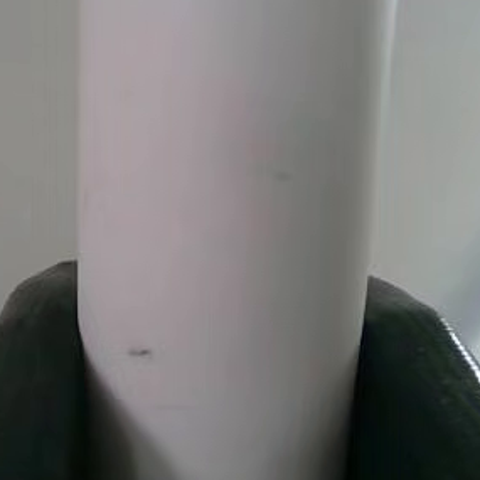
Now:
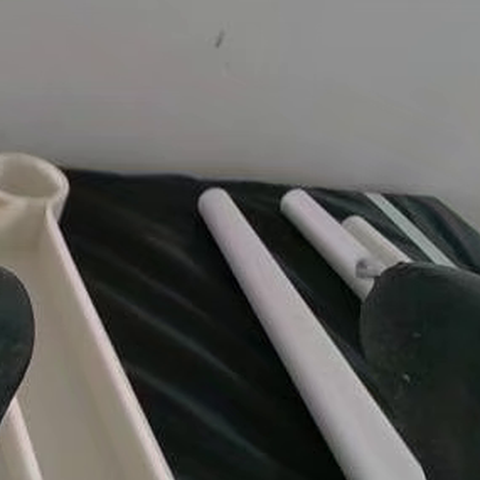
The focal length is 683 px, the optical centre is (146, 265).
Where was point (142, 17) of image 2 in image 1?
out of view
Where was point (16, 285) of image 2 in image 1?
on the gripper
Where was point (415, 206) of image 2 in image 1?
hidden
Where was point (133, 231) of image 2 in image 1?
out of view
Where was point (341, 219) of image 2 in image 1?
hidden
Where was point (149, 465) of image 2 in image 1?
out of view
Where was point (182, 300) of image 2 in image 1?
out of view
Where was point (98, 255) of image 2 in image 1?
out of view
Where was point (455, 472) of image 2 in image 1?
on the gripper
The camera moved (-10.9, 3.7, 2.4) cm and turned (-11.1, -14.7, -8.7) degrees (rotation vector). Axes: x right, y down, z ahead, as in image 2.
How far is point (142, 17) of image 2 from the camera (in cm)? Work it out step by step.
In image 1: out of view, so can't triangulate
Depth by eye ≈ 50.0 cm
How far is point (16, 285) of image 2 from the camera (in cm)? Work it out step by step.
In image 1: it moves with the camera, so can't triangulate
Depth by eye ≈ 9.8 cm
